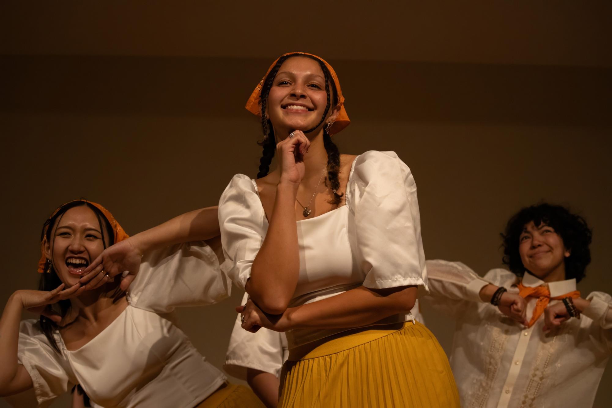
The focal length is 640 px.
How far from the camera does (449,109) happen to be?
161 inches

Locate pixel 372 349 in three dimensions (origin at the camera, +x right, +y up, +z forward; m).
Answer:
(0.17, -0.37, 1.64)

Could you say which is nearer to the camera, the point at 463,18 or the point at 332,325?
the point at 332,325

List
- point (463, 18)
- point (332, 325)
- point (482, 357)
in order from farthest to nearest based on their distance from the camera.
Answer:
point (463, 18) → point (482, 357) → point (332, 325)

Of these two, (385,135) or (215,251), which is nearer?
(215,251)

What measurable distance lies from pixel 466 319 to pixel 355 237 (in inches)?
59.5

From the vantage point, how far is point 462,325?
3021 millimetres

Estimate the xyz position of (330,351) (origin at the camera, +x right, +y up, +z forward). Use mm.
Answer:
(64, -387, 1674)

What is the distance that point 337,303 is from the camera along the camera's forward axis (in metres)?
1.62

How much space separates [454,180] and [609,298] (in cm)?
158

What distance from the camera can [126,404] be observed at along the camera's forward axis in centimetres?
233

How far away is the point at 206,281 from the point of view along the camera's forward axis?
2.39m

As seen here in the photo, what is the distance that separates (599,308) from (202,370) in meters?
1.60

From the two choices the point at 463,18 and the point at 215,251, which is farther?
the point at 463,18

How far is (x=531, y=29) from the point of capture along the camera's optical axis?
12.5 ft

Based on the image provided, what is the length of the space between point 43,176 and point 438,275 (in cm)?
262

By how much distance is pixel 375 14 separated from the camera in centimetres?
373

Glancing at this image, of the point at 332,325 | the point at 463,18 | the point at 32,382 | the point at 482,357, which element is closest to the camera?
the point at 332,325

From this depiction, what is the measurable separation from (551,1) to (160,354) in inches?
114

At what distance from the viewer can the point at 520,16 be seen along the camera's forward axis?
3.72 metres

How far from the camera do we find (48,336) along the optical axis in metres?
2.42

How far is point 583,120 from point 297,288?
308cm

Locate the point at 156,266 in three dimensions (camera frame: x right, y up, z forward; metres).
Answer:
(-0.57, -0.24, 2.42)
